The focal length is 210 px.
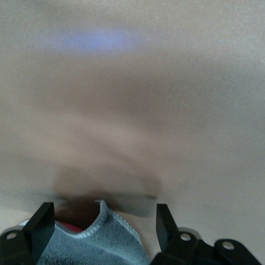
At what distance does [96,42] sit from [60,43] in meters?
0.019

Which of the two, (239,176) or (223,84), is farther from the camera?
(239,176)

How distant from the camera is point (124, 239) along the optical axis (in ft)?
0.515

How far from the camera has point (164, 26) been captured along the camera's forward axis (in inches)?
4.20

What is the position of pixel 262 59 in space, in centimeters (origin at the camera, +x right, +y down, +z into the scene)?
(6.9, -3.9, 11.6)

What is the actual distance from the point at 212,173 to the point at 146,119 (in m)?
0.061

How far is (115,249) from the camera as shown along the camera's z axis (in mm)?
155

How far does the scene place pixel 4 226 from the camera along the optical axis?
16.2 cm

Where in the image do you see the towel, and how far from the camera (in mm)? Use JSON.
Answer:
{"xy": [95, 246], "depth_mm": 153}

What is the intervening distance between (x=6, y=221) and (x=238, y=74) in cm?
19.0

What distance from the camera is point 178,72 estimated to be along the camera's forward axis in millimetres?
117

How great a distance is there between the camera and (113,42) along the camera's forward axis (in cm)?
10.9

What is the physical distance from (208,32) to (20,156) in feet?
0.433

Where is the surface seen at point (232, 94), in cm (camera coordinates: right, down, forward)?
(5.6, -2.1, 12.4)

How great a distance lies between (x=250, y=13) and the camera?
106 mm

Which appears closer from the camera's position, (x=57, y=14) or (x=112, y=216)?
(x=57, y=14)

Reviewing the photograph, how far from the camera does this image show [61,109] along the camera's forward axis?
0.123 metres

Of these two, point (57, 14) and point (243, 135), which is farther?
point (243, 135)
